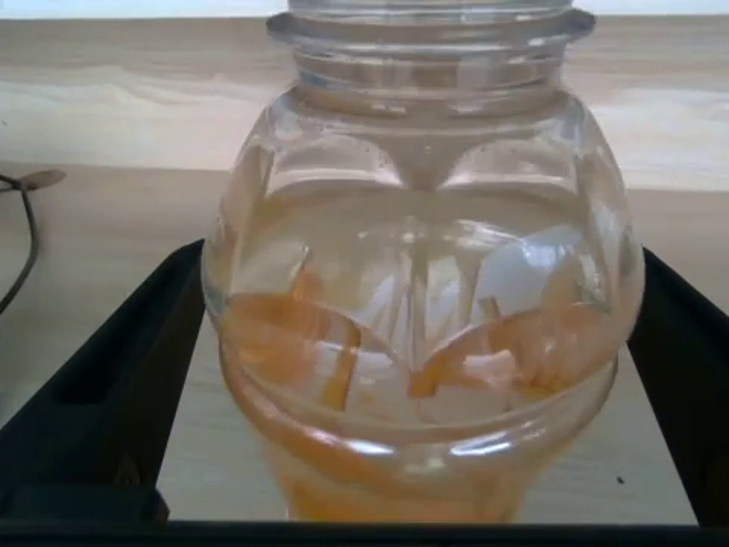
[request] does pixel 700,129 sit further than 100cm away from the lens
[reply] No.
[request] Compute the depth of pixel 672,236 in camera coordinates. Roughly is fine.
[reply] 37cm.
[request] what depth is pixel 135,43 at
Roughly is fine.
[reply] 45cm.
[request] Of pixel 659,173 and pixel 662,28, which one is farther from the camera?
[reply] Pixel 659,173.
[request] Pixel 608,61: less than 20cm from camera?
[reply] No.
[request] Let me know the depth of pixel 631,415. Roughly is fine.
[reply] 25cm.
[request] Quick check: how far is pixel 700,129 from pixel 672,236? Roughly is fine.
[reply] 10cm.
